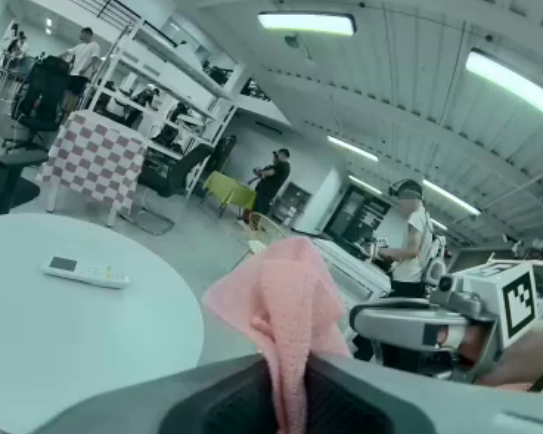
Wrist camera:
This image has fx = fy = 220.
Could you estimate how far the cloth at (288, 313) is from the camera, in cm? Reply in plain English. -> The cloth at (288, 313) sits 9.0 cm from the camera.
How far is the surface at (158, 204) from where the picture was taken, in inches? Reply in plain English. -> The surface at (158, 204) lies at roughly 112.2 in from the camera.
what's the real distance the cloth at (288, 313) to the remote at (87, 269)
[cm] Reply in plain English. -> The cloth at (288, 313) and the remote at (87, 269) are 45.5 cm apart.
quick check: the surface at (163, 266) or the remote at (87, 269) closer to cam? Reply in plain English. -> Comparing the surface at (163, 266) and the remote at (87, 269), the smaller distance from the camera belongs to the remote at (87, 269).
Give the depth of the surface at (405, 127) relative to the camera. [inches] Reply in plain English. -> The surface at (405, 127) has a depth from the camera of 130.4 in.
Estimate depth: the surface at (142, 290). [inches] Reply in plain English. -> The surface at (142, 290) lies at roughly 16.2 in from the camera.
